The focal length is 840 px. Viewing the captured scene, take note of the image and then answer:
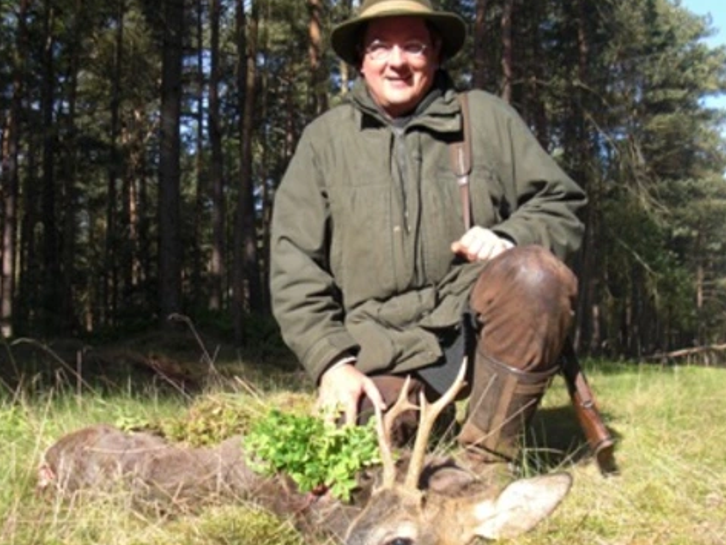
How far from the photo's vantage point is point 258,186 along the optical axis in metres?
37.8

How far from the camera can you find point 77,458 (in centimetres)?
340

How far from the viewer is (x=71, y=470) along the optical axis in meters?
3.29

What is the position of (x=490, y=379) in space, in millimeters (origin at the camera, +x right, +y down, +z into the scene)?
(527, 445, 3483)

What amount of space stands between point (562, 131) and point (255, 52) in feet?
38.4

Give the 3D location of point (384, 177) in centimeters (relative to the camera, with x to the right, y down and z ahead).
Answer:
(10, -42, 376)

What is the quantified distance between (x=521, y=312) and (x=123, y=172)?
76.3ft

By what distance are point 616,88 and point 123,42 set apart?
15.6m

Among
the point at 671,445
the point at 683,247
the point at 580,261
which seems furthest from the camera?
the point at 683,247

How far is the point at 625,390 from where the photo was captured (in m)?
7.70

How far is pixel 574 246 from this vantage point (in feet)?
12.5

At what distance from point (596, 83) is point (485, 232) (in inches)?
861

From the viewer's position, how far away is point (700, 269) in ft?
143

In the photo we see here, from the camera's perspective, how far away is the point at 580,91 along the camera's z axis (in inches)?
754

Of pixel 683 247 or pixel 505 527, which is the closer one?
pixel 505 527

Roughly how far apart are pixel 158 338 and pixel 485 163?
37.3 ft

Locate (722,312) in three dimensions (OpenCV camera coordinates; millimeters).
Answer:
(18691, 2088, 44277)

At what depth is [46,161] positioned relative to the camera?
68.9 ft

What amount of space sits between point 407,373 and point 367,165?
3.14 feet

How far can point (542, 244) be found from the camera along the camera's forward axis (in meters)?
3.68

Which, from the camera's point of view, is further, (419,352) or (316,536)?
(419,352)

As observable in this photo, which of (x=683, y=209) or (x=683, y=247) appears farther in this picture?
(x=683, y=247)

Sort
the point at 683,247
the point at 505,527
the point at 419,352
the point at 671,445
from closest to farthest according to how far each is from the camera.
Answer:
1. the point at 505,527
2. the point at 419,352
3. the point at 671,445
4. the point at 683,247
